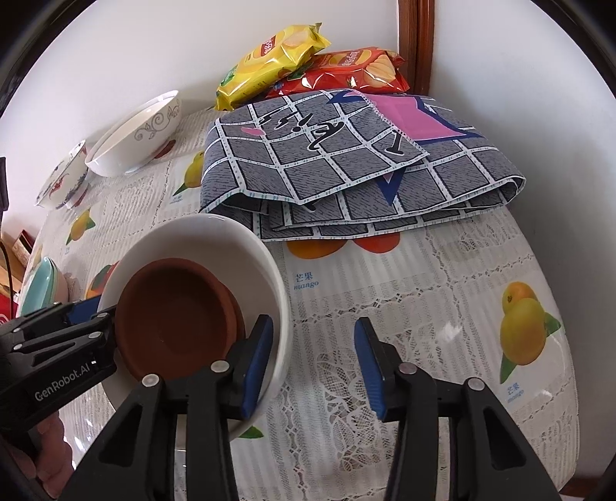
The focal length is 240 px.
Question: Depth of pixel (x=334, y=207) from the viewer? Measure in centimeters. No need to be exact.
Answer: Looks like 16 centimeters.

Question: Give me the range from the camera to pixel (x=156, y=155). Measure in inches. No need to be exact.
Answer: It's roughly 11 inches from the lens.

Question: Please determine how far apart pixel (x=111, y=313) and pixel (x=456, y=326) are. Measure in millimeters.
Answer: Around 215 millimeters, point to point.

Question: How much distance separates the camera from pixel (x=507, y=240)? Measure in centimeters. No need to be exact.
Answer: Around 16 centimeters.

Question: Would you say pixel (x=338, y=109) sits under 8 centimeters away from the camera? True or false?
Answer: False

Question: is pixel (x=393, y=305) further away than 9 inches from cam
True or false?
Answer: False

